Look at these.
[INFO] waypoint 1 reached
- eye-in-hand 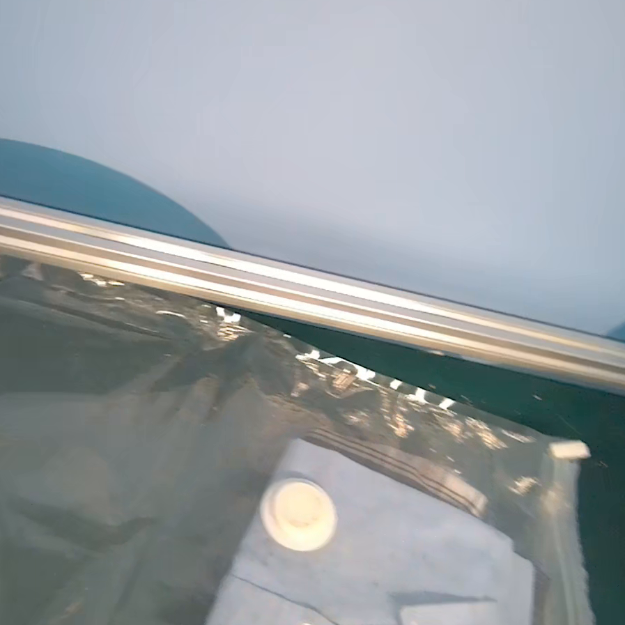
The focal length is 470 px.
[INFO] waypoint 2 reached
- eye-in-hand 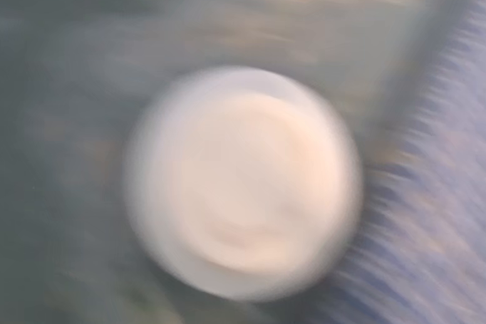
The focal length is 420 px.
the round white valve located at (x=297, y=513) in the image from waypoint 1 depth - 33 centimeters
